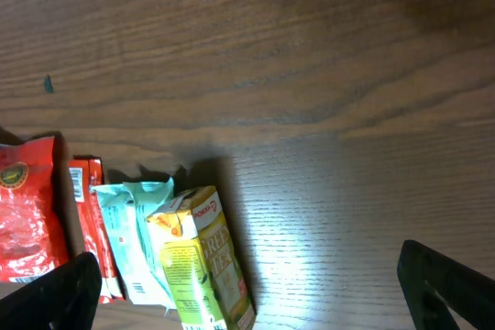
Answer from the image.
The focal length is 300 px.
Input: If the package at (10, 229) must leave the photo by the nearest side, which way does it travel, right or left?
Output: left
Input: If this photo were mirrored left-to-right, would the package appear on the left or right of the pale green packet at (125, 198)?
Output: right
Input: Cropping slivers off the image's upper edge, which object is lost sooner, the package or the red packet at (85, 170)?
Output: the red packet
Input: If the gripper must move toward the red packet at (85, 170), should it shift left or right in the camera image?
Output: left
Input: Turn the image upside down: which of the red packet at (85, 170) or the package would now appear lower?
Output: the red packet
